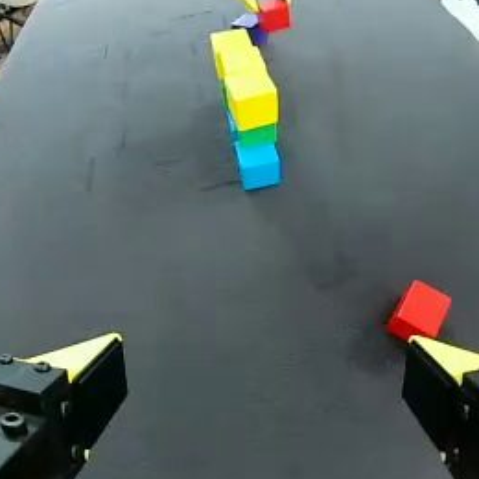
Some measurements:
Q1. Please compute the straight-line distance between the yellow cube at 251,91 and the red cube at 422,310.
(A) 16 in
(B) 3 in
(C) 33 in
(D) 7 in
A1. (D)

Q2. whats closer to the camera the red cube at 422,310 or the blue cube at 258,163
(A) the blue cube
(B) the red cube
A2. (B)

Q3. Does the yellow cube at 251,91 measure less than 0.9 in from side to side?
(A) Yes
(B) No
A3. (B)

